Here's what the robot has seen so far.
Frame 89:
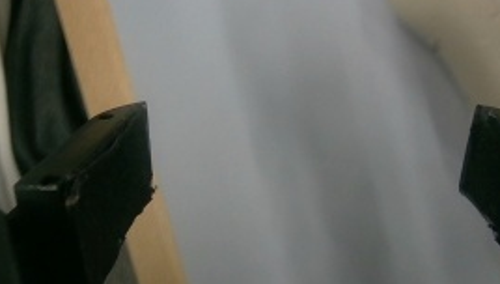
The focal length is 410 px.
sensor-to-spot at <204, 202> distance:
171 millimeters
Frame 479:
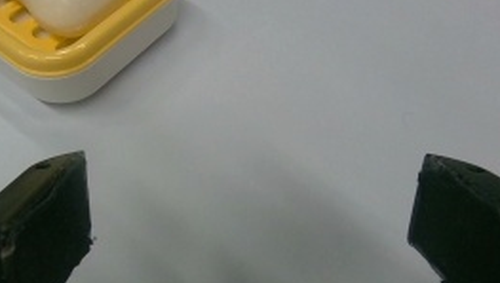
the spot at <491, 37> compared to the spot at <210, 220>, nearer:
The spot at <210, 220>
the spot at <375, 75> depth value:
237 millimeters
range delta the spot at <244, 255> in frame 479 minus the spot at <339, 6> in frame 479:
-92 millimeters
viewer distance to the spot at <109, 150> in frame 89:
69 millimeters
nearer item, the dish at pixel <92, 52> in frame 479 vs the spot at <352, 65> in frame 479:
The dish at pixel <92, 52> in frame 479
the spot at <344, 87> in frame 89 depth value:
154 millimeters
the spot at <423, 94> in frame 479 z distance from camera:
234 millimeters
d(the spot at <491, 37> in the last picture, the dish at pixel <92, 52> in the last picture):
235 millimeters
